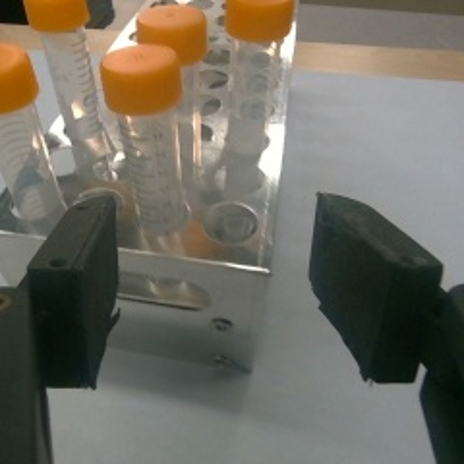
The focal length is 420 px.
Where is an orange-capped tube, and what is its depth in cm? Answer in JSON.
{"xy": [138, 68], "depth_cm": 10.3}
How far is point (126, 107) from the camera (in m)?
0.11
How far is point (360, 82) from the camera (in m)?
0.34
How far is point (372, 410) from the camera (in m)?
0.17
